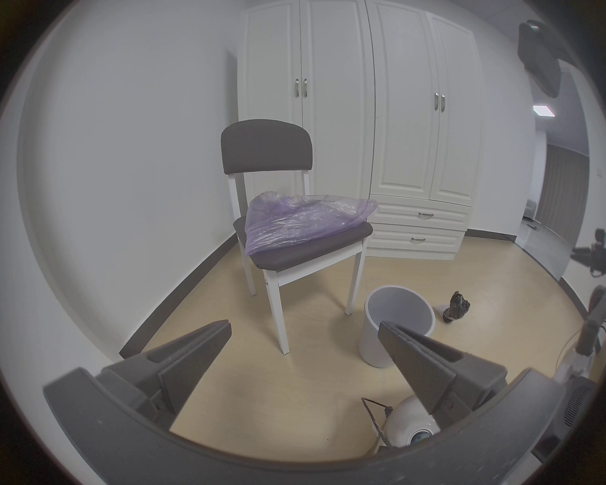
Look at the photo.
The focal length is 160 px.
Which one is closer to the lens, the point at [277, 279] or the point at [332, 114], in this image? the point at [277, 279]
So how far away from us is the point at [378, 195] in this picture in centimeters? about 90.6 cm
Distance of the point at [320, 100] relative to the point at [378, 195] in centimeters? about 63.3 cm
